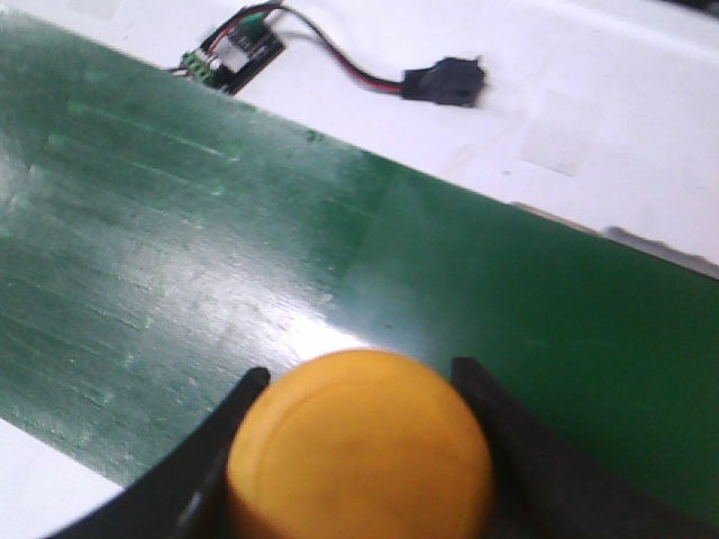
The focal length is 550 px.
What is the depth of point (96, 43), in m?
0.235
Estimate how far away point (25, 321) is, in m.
0.212
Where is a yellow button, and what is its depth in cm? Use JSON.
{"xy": [361, 446], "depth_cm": 7.6}
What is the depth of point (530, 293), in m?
0.192
